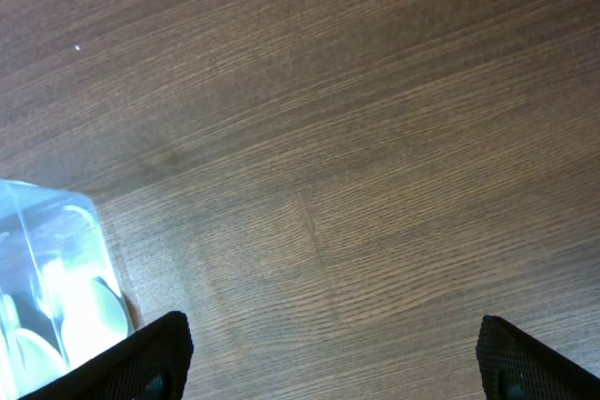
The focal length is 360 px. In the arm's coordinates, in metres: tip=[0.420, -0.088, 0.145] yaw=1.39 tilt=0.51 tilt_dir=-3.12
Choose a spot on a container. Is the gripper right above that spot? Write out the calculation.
Container: pixel (53, 306)
Spot straight below the gripper: (358, 265)
Error right in the picture ≈ -0.235 m
Error up in the picture ≈ -0.038 m
Picture right, in the arm's axes = (cos(yaw), sin(yaw)) = (cos(1.39), sin(1.39)) = (0.180, 0.984)
Picture up, in the arm's axes = (-sin(yaw), cos(yaw)) = (-0.984, 0.180)
Move = error right × picture right + error up × picture up = -0.235 × (0.180, 0.984) + (-0.038) × (-0.984, 0.180) = (-0.005, -0.238) m
Goal = tip + move = (0.420, -0.088) + (-0.005, -0.238) = (0.415, -0.326) m
Distance to move = √((-0.005)² + (-0.238)²) = 0.238 m
Lined up (within 0.02 m)? 0.238 ≥ 0.02, so no
